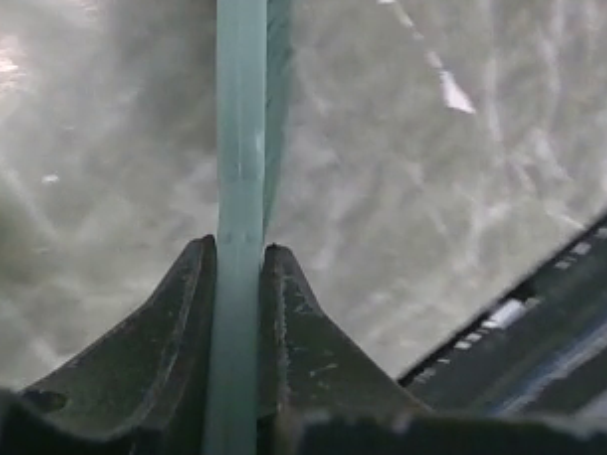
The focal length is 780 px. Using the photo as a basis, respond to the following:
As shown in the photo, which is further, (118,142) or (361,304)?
(361,304)

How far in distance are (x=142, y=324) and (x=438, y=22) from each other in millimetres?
208

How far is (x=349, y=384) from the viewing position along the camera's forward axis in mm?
83

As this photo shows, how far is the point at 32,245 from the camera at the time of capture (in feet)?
0.89

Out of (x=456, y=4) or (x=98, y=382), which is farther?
(x=456, y=4)

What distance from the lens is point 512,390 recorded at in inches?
16.70

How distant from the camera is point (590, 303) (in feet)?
1.33

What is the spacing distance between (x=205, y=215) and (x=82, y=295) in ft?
0.18

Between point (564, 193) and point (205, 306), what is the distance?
0.918ft

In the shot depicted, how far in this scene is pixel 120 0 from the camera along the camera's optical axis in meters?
0.23

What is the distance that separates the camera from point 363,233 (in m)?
0.32

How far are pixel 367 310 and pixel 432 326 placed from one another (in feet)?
0.14

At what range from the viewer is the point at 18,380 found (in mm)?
306

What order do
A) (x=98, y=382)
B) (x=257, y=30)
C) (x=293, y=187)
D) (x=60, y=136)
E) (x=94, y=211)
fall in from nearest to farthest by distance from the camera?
(x=98, y=382) → (x=257, y=30) → (x=60, y=136) → (x=94, y=211) → (x=293, y=187)

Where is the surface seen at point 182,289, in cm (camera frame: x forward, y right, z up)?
(11.2, -1.7, -0.9)

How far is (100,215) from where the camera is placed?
274 mm

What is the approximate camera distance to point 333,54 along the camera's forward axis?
26.8cm

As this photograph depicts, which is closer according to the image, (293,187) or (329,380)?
(329,380)

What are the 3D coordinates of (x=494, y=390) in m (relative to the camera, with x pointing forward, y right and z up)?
(0.420, 0.100, -0.085)

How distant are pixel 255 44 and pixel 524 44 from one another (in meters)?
0.18

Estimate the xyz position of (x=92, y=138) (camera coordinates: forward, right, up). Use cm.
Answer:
(25.5, -7.0, 3.0)

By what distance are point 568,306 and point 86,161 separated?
258mm

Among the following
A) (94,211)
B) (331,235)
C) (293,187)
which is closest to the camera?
(94,211)
